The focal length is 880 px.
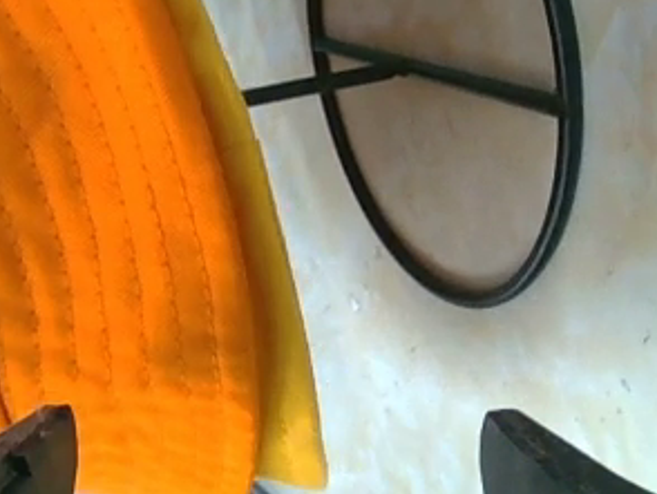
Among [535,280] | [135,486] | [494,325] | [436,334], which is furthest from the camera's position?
[436,334]

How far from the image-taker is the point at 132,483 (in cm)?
17.9

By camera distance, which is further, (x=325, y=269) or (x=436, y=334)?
(x=325, y=269)

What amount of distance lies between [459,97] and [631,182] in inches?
2.65

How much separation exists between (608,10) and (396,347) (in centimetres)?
17.8

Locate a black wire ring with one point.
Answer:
(450, 77)

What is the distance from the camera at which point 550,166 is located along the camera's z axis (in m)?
0.214

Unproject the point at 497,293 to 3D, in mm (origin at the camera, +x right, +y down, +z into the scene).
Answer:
(47, 13, 249)

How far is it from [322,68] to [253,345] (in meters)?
0.182

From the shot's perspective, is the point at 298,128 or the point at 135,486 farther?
the point at 298,128

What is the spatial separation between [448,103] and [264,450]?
0.121 m

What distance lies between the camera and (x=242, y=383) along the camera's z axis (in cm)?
16.0

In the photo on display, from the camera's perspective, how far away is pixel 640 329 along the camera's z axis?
199 millimetres

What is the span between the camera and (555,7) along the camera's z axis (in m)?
0.192

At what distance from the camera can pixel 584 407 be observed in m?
0.228

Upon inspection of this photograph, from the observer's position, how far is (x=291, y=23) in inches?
13.41

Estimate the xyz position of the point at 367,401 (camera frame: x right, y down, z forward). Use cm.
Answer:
(1.7, 6.7, 38.0)

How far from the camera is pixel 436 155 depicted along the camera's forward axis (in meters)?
0.264
